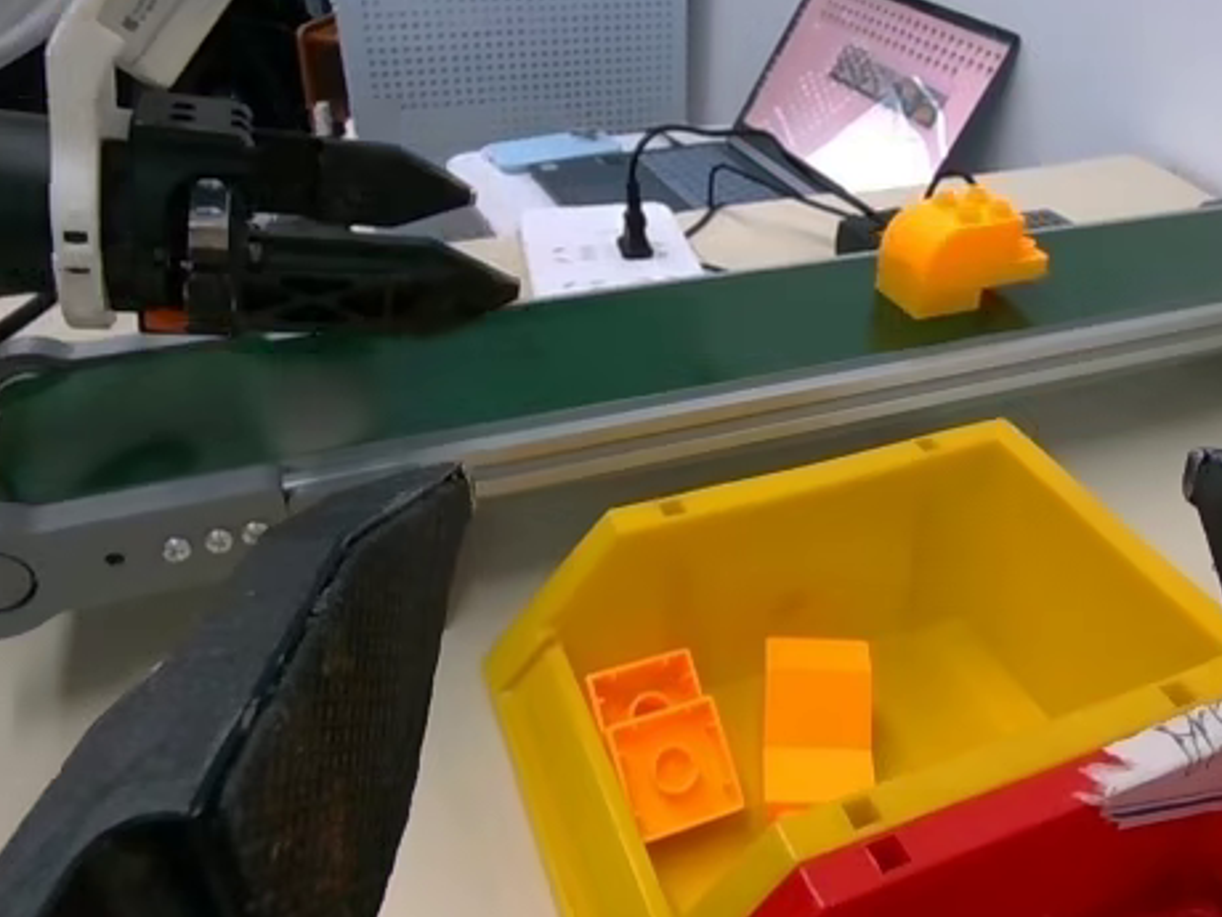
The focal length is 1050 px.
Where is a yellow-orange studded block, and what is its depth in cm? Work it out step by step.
Position in the image: (957, 248)
Opposite edges: (878, 289), (1021, 218)
Apparent span = √((1021 − 878)² + (289 − 218)²) = 160 px
True span ≈ 6.2 cm
Distance = focal length × true span ÷ apparent span = 1050 × 6.2 ÷ 160 = 40.7 cm
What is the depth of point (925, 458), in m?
0.32
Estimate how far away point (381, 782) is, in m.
0.08
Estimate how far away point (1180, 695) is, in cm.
24.6
